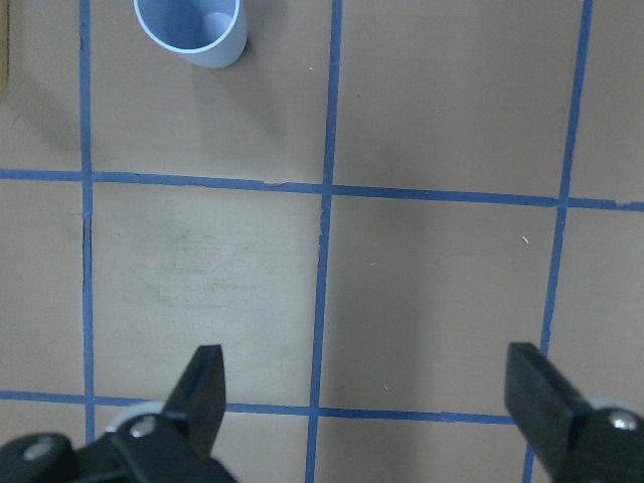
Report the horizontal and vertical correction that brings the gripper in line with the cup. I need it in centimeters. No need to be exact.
14 left; 17 up
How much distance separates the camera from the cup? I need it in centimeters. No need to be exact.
45
